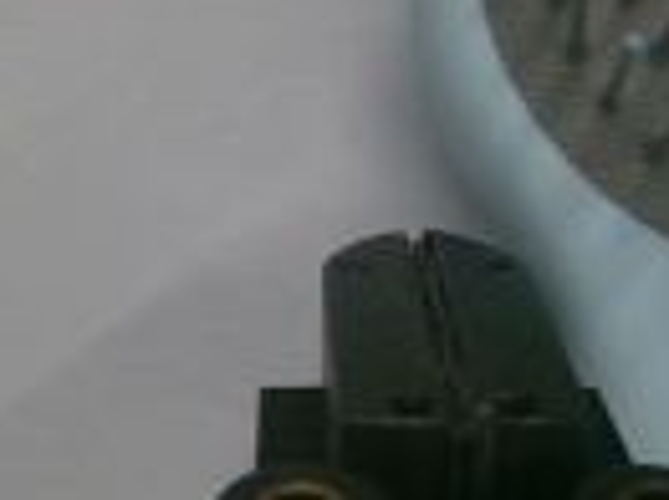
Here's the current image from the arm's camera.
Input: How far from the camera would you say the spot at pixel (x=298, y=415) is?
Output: 8.8 cm
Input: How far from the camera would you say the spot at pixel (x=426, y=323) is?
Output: 8.9 cm
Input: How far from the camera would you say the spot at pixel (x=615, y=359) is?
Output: 9.6 cm
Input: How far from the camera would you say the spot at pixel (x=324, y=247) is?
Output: 12.4 cm
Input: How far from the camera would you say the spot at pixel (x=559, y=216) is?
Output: 9.9 cm
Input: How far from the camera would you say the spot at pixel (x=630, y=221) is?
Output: 9.9 cm
